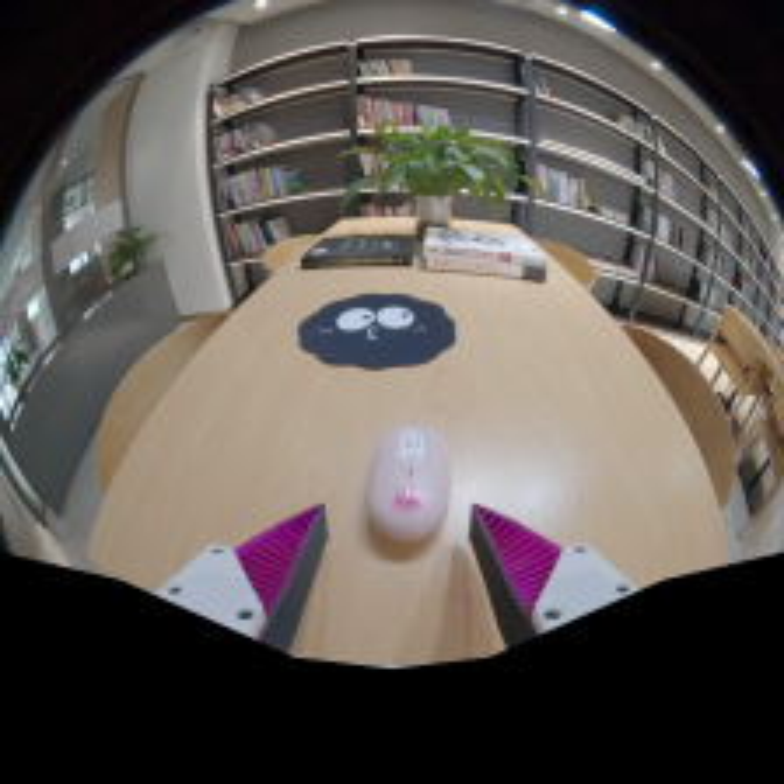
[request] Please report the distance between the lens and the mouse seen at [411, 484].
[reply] 19.7 centimeters
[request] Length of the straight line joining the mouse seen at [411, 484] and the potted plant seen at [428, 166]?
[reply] 68.0 centimeters
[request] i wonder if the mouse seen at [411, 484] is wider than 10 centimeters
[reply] no
